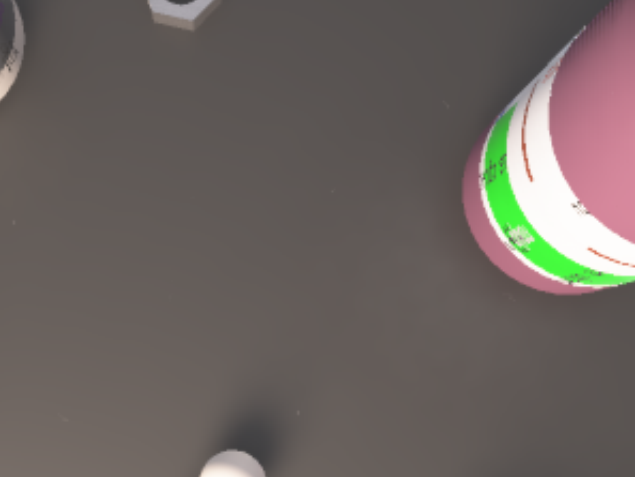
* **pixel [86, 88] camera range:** 580 mm
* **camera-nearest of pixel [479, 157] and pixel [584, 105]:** Pixel [584, 105]
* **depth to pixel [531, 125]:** 457 mm
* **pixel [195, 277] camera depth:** 574 mm
